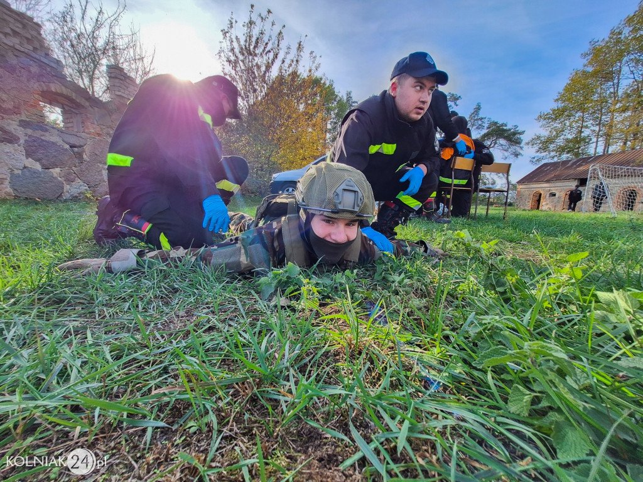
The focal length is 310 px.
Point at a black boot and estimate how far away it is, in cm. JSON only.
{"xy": [106, 223], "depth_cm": 136.7}
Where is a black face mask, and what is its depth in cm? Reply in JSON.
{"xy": [324, 245], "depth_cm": 95.5}
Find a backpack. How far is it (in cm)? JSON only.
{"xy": [275, 208], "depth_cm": 124.5}
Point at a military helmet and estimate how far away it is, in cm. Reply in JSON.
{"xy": [335, 191], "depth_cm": 89.4}
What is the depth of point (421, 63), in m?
1.383
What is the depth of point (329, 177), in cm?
92.5
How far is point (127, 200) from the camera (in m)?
1.402
